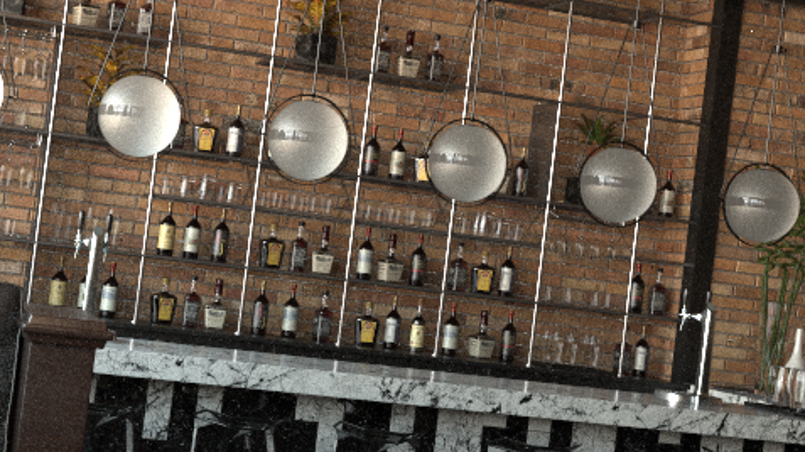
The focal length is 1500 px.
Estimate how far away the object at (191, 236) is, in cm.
813.5
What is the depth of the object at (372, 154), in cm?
835.8
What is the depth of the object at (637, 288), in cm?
876.1
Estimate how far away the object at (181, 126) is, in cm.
808.1
